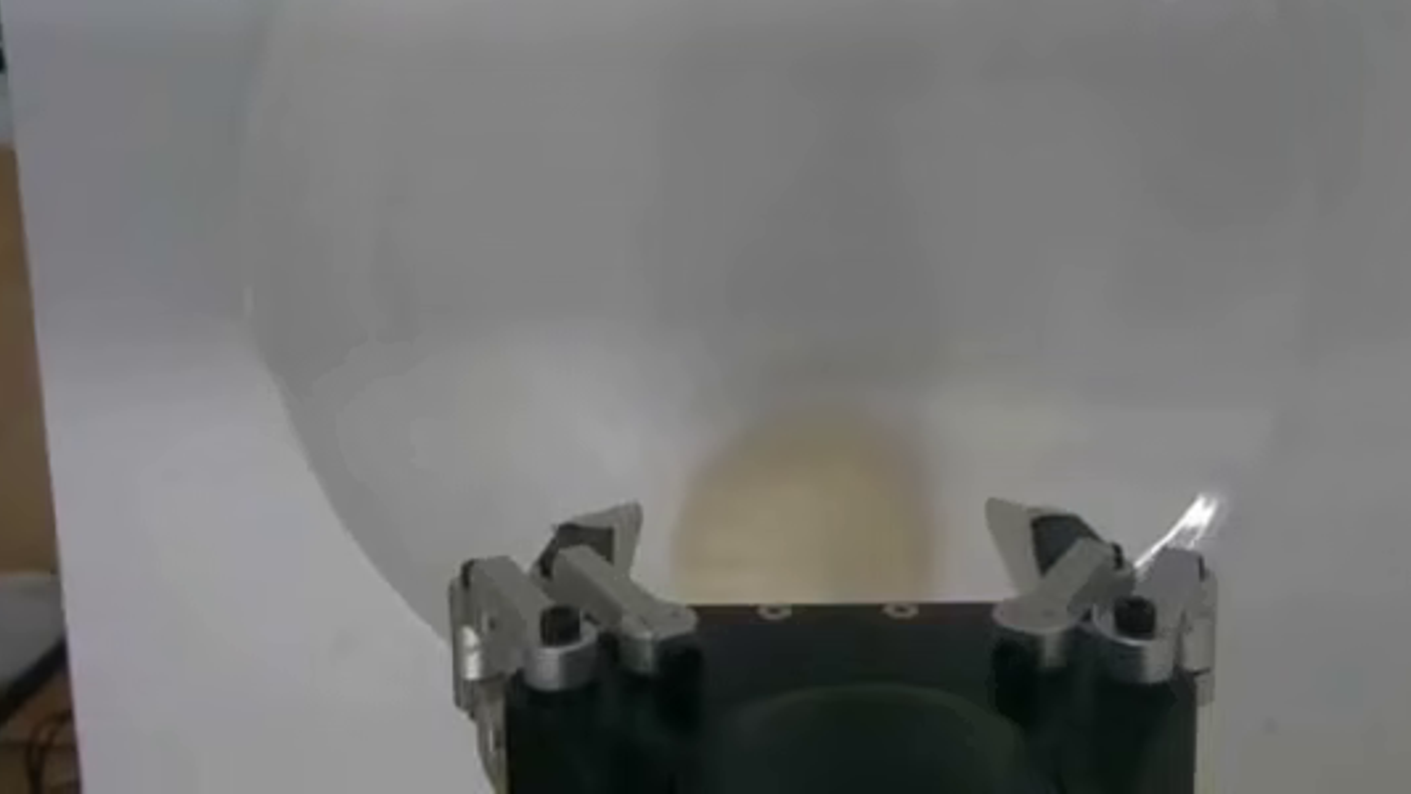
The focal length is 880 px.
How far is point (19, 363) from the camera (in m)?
0.979
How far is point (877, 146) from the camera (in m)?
0.270
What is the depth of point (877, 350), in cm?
27.5
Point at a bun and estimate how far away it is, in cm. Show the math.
Pixel: (800, 504)
Opposite edges: (684, 506), (930, 506)
Size in pixels = 930 - 684 = 246 px
True size: about 7.8 cm
Depth = focal length * true size / size in pixels = 880 * 7.8 / 246 = 27.9 cm
